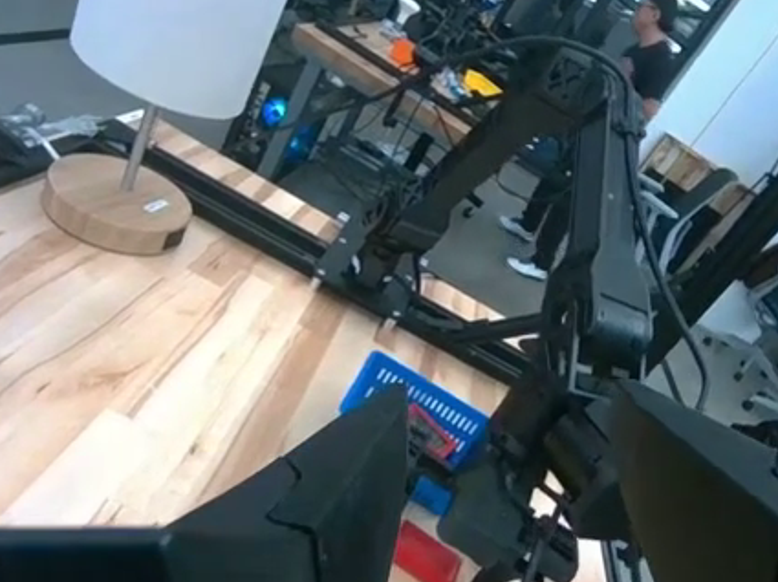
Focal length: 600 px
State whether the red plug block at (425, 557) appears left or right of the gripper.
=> left
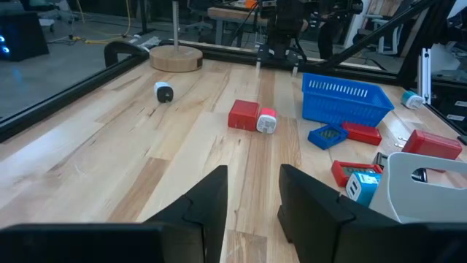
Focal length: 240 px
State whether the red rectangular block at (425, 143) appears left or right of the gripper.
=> right
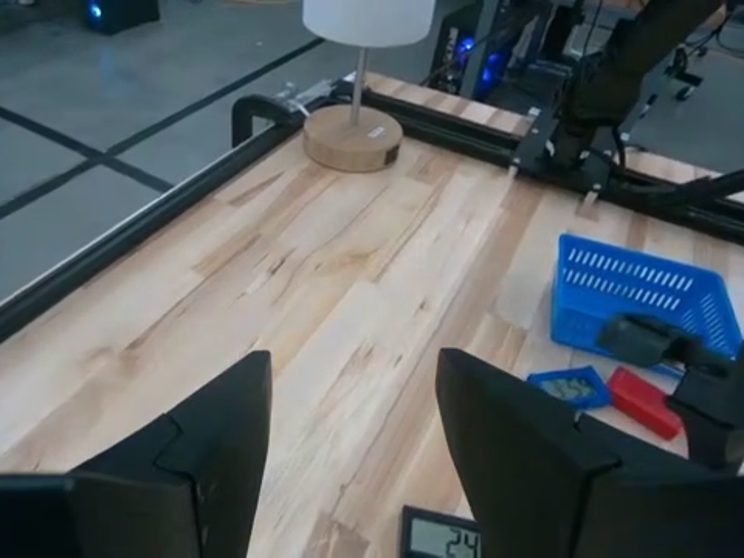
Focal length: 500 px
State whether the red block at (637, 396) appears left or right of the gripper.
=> right
